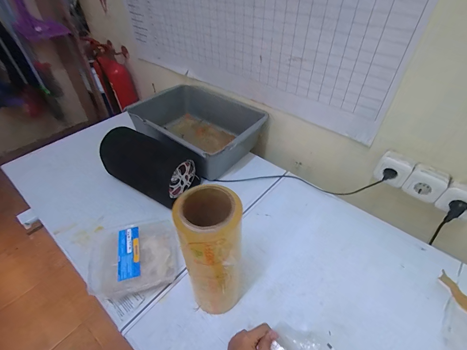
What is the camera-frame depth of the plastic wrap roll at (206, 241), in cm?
48.8
